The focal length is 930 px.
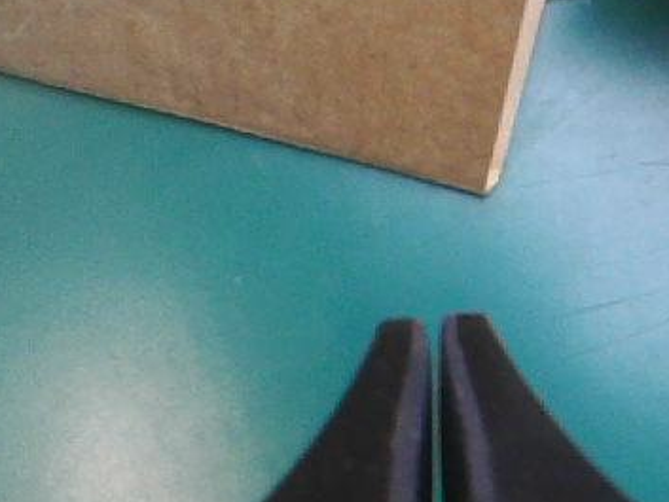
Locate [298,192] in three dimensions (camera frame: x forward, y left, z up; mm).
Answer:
(191, 7, 12)

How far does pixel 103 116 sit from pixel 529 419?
0.133 meters

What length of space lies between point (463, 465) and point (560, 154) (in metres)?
0.108

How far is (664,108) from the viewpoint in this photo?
7.06 inches

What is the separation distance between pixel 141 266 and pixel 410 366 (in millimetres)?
105

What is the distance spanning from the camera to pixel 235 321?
0.633 ft

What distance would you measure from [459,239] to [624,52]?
50 millimetres

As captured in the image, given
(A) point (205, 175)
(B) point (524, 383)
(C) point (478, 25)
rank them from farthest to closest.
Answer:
(A) point (205, 175)
(C) point (478, 25)
(B) point (524, 383)

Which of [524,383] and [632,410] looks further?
[632,410]

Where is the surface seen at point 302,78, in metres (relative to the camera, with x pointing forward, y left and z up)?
(0.171, 0.006, 0.032)

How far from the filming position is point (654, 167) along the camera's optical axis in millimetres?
180

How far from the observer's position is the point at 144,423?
0.643 feet

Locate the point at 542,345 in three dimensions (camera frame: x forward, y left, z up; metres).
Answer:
(0.183, -0.041, -0.019)

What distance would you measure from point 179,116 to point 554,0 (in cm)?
8.0

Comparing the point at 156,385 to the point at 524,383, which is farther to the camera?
the point at 156,385

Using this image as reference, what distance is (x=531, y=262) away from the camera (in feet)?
0.602

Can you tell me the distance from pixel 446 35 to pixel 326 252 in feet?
0.187

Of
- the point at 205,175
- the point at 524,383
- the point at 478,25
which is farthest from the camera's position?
the point at 205,175

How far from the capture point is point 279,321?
192mm

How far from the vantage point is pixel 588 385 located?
0.182m

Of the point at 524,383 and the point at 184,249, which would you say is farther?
the point at 184,249

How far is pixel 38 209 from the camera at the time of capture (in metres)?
0.200

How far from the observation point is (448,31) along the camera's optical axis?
0.492ft
